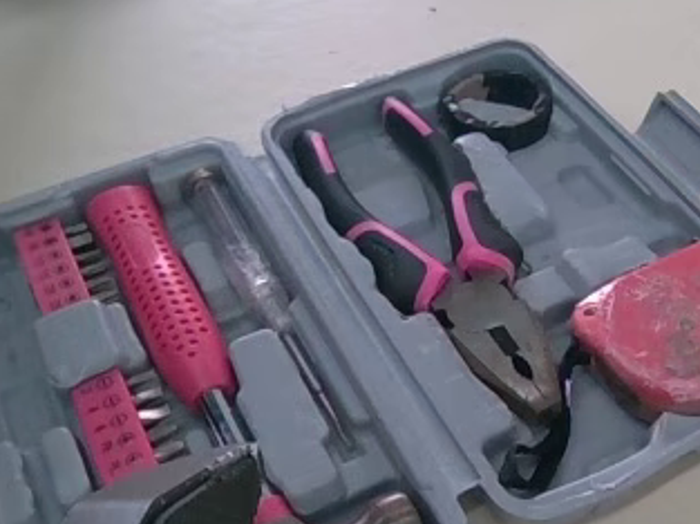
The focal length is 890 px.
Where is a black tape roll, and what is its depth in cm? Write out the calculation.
Location: (504, 104)
Opposite edges: (439, 109), (551, 109)
Span in pixels = 551 - 439 = 112 px
Real span ≈ 4.4 cm
Depth = focal length · real span / span in pixels = 890 · 4.4 / 112 = 35.0 cm
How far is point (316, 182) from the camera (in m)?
0.325
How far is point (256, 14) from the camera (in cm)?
41.7
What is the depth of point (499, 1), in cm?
42.6
